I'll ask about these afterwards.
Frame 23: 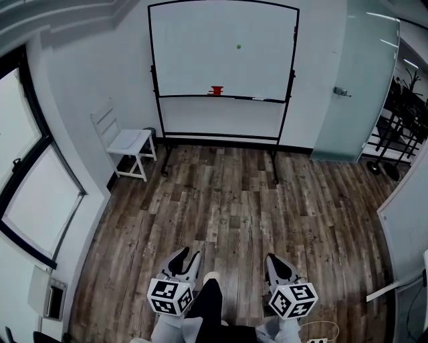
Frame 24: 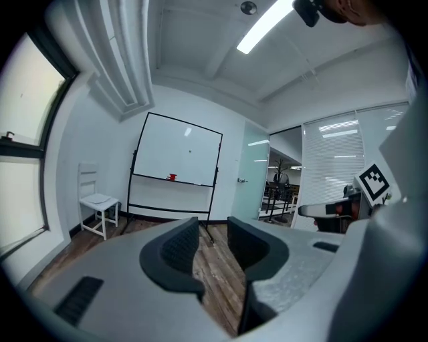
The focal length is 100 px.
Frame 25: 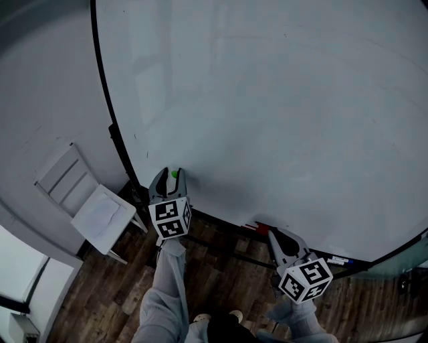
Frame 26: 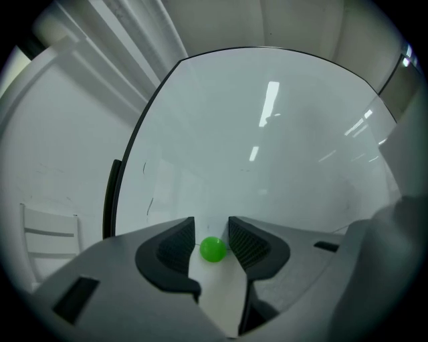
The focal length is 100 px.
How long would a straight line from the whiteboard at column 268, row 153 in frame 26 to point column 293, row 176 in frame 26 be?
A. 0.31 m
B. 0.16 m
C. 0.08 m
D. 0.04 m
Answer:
D
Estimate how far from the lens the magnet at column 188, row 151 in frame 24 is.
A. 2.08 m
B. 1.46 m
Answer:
B
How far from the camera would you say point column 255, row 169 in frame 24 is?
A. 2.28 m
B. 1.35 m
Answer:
A
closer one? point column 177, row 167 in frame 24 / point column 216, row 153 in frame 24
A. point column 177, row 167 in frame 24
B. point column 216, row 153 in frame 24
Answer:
A
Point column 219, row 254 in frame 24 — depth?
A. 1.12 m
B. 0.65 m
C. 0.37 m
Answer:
A
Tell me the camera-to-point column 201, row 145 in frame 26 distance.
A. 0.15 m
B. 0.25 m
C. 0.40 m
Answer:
A
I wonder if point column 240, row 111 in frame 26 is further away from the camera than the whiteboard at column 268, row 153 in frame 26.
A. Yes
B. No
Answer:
A
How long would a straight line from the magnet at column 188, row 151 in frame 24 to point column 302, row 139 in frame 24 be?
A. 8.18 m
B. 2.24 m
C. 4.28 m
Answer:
B
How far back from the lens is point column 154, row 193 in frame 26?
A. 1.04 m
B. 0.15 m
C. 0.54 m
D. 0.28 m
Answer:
B
